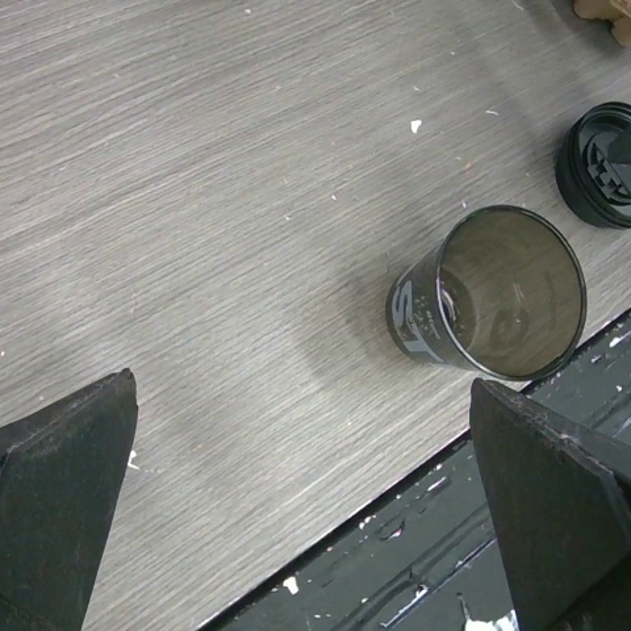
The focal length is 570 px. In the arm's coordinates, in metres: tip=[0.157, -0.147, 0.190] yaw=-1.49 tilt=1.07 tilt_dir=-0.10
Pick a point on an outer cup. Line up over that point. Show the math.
Outer cup: at (487, 303)
Spot straight below the gripper: (208, 402)
Error right in the image: about 0.167 m
Error up in the image: about 0.062 m
Image right, in the arm's axes = (cos(yaw), sin(yaw)) = (cos(-1.49), sin(-1.49)) = (0.081, -0.997)
Image up, in the arm's axes = (-sin(yaw), cos(yaw)) = (0.997, 0.081)
Move = error right * image right + error up * image up = 0.167 * (0.081, -0.997) + 0.062 * (0.997, 0.081) = (0.075, -0.161) m
Goal = tip + move = (0.157, -0.147) + (0.075, -0.161) = (0.232, -0.308) m
Length of the move = sqrt(0.075^2 + (-0.161)^2) = 0.178 m
Lined up to begin with (within 0.02 m)? 0.178 >= 0.02, so no
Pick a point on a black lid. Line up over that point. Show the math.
Black lid: at (619, 196)
Spot straight below the gripper: (208, 402)
Error right in the image: about 0.283 m
Error up in the image: about 0.147 m
Image right, in the arm's axes = (cos(yaw), sin(yaw)) = (cos(-1.49), sin(-1.49)) = (0.081, -0.997)
Image up, in the arm's axes = (-sin(yaw), cos(yaw)) = (0.997, 0.081)
Move = error right * image right + error up * image up = 0.283 * (0.081, -0.997) + 0.147 * (0.997, 0.081) = (0.169, -0.270) m
Goal = tip + move = (0.157, -0.147) + (0.169, -0.270) = (0.326, -0.417) m
Length of the move = sqrt(0.169^2 + (-0.270)^2) = 0.319 m
Lined up to begin with (within 0.02 m)? 0.319 >= 0.02, so no
